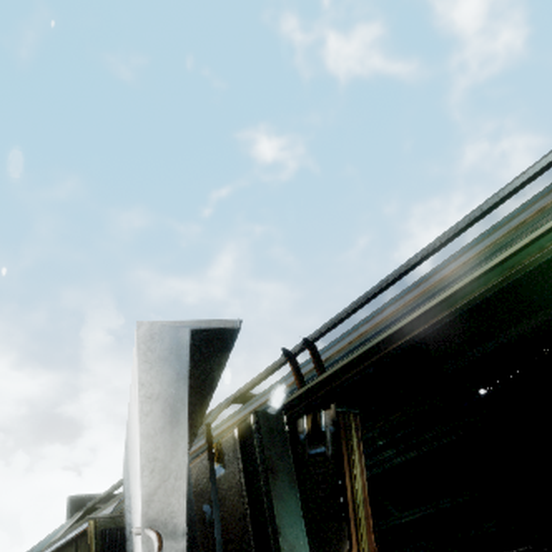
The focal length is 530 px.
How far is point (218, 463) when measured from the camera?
2481 mm

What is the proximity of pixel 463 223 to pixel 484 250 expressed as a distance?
0.91m

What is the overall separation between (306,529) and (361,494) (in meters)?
0.27

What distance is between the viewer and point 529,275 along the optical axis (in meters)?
4.92

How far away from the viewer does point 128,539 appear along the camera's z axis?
225 centimetres

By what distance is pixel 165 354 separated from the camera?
156 centimetres

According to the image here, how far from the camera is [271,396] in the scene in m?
2.92

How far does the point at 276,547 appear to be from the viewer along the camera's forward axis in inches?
77.0

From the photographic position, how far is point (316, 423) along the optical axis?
7.40 feet

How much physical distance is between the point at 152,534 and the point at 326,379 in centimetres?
93

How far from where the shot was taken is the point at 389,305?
8.25ft

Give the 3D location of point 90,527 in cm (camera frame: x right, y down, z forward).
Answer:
(-117, 161, 328)

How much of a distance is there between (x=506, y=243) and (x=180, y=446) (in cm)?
130

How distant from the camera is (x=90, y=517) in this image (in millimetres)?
3317

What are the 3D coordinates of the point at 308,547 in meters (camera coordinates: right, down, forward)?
(0.13, 1.11, 2.01)

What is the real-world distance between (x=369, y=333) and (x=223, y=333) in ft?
3.02

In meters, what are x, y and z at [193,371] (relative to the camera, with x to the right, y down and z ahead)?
(-0.28, 0.34, 1.81)
